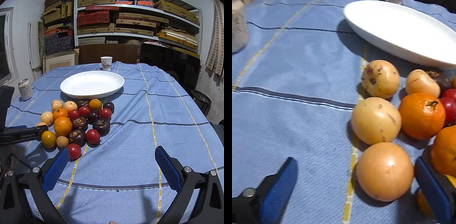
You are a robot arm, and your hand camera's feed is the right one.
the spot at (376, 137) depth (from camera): 125 millimeters
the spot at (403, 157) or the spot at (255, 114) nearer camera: The spot at (403, 157)
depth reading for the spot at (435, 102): 123 millimeters
